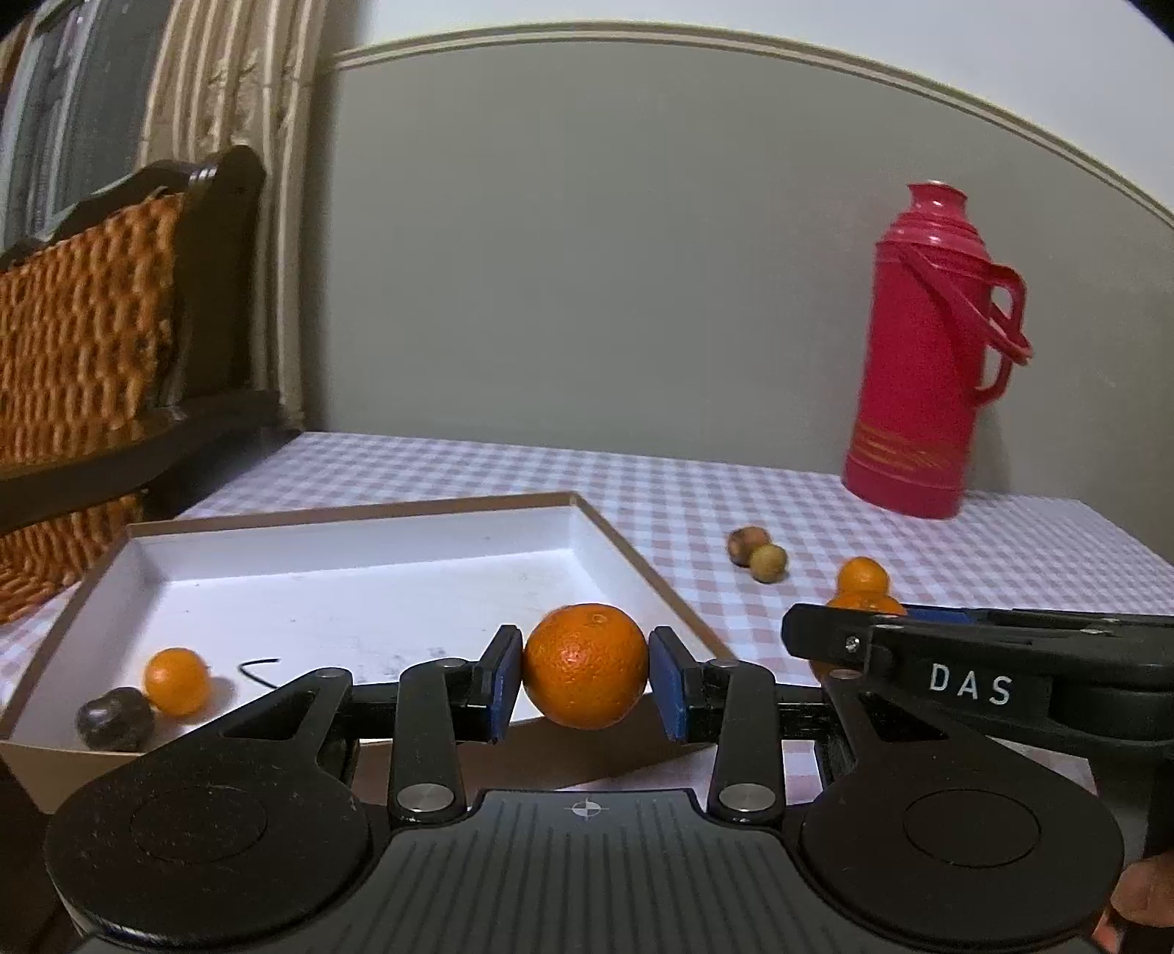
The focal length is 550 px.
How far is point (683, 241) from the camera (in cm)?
57.8
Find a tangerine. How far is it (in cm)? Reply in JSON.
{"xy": [585, 660], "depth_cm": 13.2}
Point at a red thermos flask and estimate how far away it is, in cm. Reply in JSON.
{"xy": [935, 323], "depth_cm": 44.0}
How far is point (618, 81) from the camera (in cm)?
51.3
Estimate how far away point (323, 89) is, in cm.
52.9
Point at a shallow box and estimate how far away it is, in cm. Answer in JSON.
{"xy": [385, 588], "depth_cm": 32.5}
